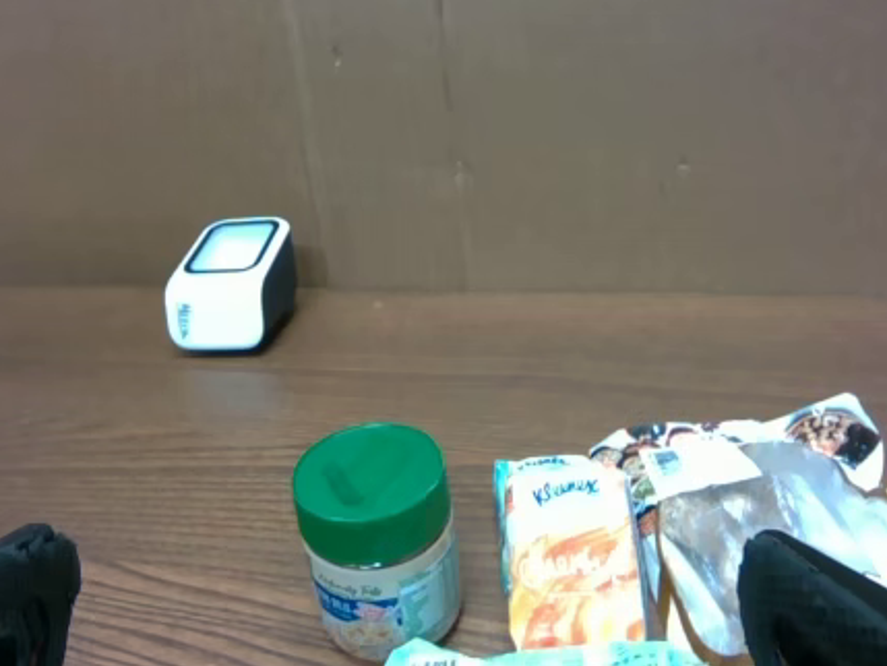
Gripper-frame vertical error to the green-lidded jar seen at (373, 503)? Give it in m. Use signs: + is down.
0.104

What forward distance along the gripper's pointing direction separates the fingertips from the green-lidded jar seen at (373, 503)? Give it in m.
0.135

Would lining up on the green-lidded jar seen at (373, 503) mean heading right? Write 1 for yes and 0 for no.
0

